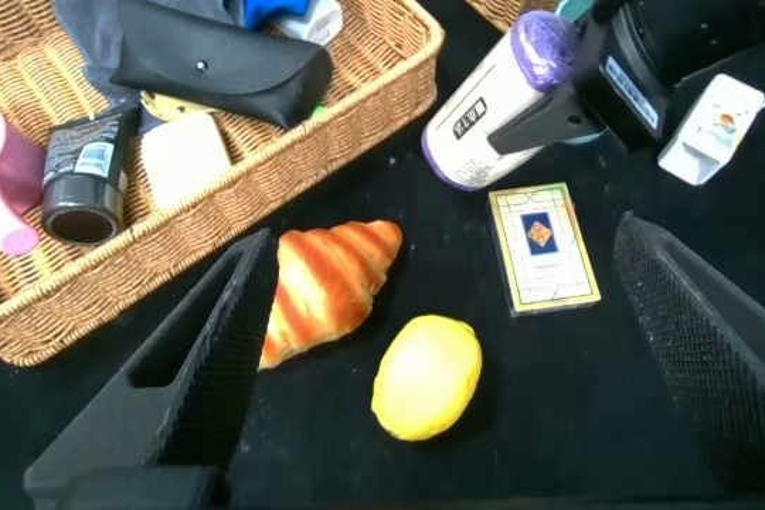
if the fingers only open to 2.7 centimeters, is the lemon narrow enough for them? Return JSON.
Answer: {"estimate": false}
relative to the lemon, is the roll down or up in the photo
Return JSON.
Answer: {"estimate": "up"}
To be centred horizontally in the shot, must the roll move to the right or to the left? Return JSON.
Answer: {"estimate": "left"}
